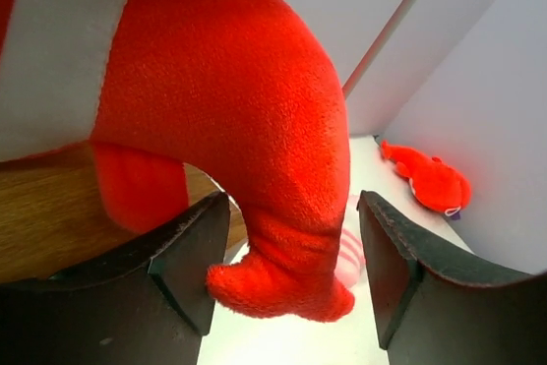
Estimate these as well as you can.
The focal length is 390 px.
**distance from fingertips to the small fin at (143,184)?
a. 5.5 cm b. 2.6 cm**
a

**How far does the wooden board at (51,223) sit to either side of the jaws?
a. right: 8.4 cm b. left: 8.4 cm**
b

